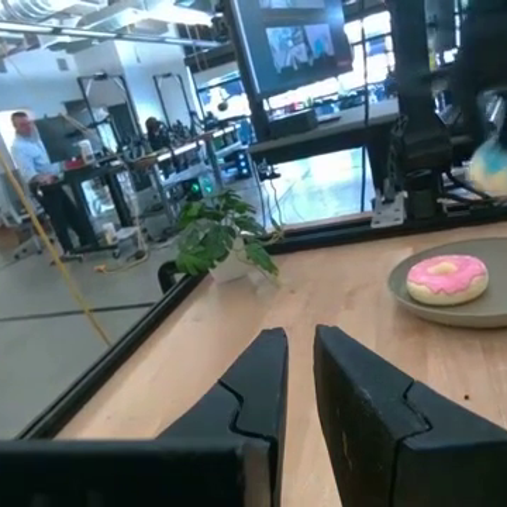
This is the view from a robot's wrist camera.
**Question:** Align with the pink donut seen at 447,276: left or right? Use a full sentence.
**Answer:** For alignment with the pink donut seen at 447,276, the direction of travel is right.

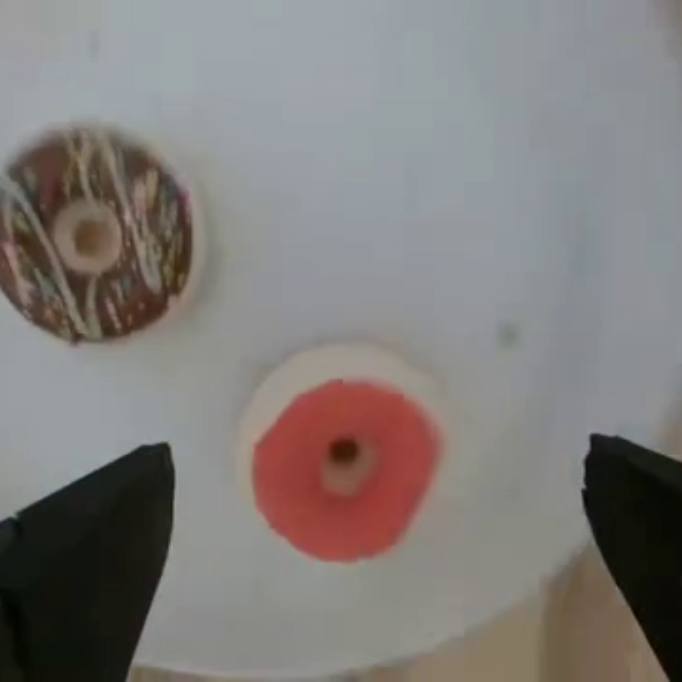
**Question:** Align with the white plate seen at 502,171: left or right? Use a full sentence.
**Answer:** For alignment with the white plate seen at 502,171, the direction of travel is right.

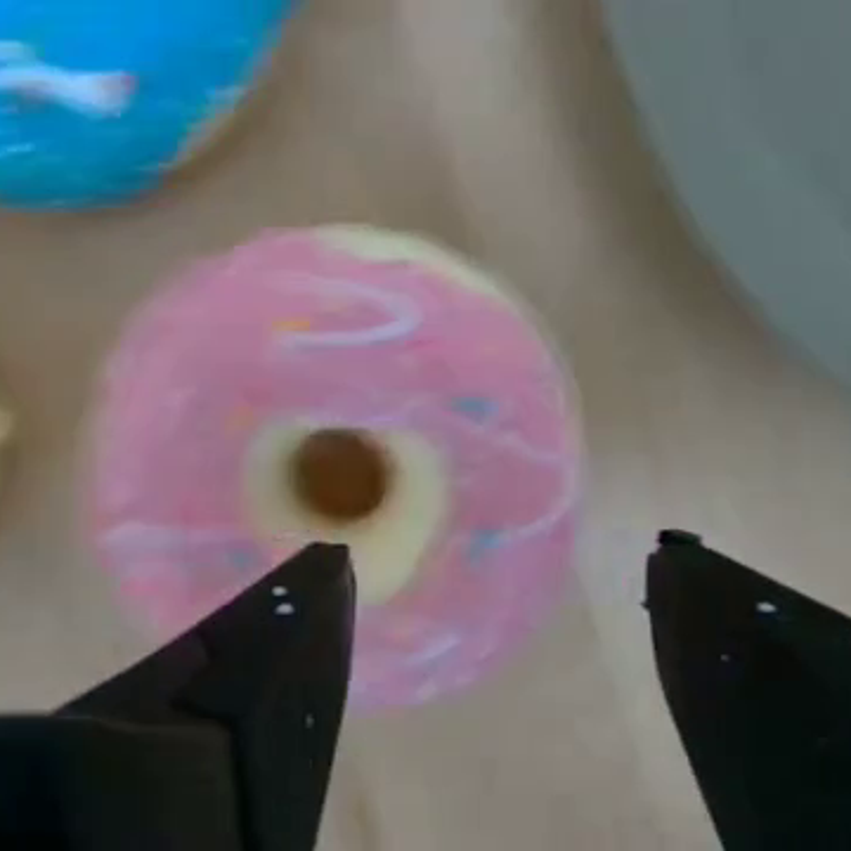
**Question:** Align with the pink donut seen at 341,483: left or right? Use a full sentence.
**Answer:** For alignment with the pink donut seen at 341,483, the direction of travel is left.

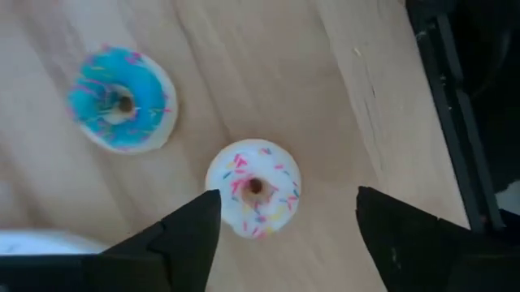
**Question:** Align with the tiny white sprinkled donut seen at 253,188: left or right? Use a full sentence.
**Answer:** For alignment with the tiny white sprinkled donut seen at 253,188, the direction of travel is left.

